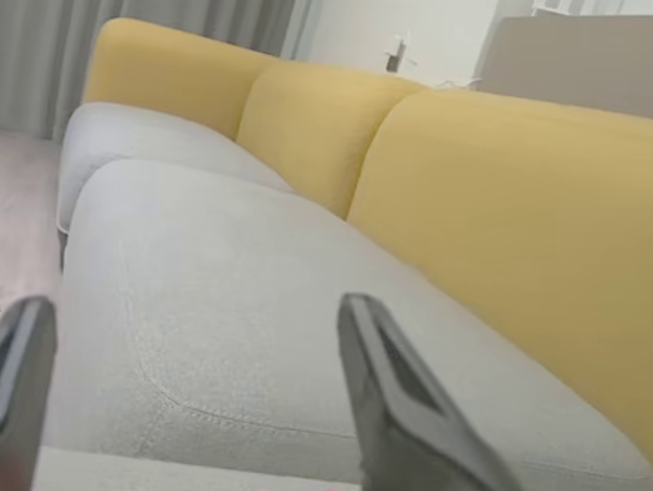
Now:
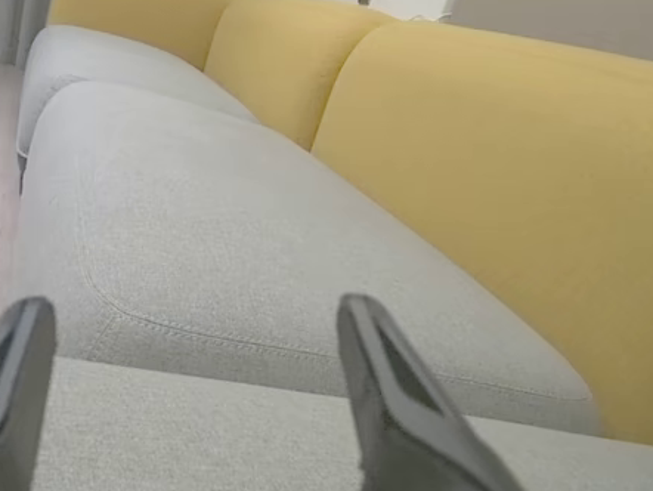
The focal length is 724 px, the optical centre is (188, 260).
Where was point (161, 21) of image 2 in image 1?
[194, 94]
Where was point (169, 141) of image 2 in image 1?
[209, 219]
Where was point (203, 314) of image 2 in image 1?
[254, 402]
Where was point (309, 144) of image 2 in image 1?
[345, 213]
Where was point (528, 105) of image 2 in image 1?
[566, 174]
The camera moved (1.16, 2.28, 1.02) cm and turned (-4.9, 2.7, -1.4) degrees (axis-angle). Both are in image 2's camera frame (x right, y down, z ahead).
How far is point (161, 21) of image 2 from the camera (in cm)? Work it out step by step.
Match in image 1: (194, 94)
Lens distortion: small
Corrected for the turn = (194, 94) rotated by (4.9, -2.7, 1.4) degrees = (165, 27)
Disparity in y = 27 - 21 = 6 px, too small to triangulate
Depth by eye: about 264.8 cm
